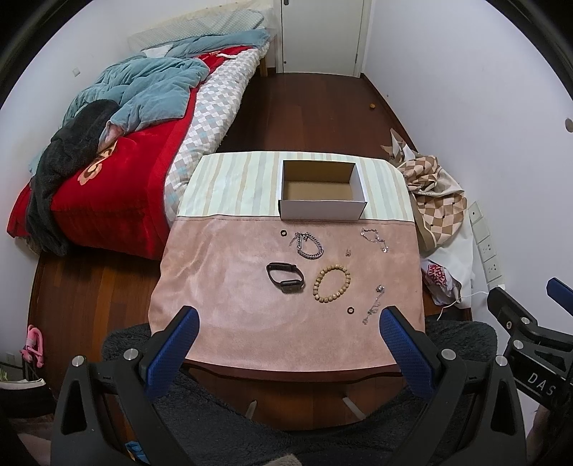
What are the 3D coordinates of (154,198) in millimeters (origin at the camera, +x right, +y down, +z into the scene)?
(-353, -119, 494)

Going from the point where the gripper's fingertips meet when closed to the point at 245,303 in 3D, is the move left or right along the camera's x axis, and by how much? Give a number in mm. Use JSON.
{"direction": "left", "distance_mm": 81}

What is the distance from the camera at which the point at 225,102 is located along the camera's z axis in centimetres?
73.7

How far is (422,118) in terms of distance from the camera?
1.026 metres

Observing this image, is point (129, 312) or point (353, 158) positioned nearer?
point (353, 158)

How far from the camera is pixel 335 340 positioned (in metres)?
0.370

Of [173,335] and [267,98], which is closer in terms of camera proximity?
[173,335]

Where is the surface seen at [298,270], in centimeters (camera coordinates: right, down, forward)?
(2.0, 5.2, 42.3)

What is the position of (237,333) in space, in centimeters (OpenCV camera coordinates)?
(-9.5, 16.6, 37.6)

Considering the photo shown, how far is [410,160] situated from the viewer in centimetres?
84.9

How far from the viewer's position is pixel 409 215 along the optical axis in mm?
492

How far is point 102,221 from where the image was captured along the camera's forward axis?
54.1 centimetres

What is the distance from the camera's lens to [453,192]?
2.378 feet

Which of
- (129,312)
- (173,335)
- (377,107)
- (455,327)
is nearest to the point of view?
(173,335)

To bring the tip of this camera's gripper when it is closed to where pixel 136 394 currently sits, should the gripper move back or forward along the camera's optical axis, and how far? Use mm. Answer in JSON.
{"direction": "back", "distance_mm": 85}

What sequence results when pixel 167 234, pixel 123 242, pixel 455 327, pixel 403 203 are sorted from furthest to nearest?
pixel 123 242, pixel 167 234, pixel 403 203, pixel 455 327

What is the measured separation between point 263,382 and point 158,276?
0.638 m

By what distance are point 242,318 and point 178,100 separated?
2.566 ft

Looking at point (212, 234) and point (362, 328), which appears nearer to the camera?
point (362, 328)

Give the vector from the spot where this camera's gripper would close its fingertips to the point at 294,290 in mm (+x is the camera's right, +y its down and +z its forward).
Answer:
(12, 54, 283)

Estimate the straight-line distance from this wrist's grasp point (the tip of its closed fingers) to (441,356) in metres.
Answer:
0.092

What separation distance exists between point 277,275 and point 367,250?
7.84 inches

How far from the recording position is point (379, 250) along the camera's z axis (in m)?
0.452

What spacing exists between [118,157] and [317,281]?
2.426 feet

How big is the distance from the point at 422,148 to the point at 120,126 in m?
1.596

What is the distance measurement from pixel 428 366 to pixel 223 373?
395mm

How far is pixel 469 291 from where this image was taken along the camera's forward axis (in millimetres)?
638
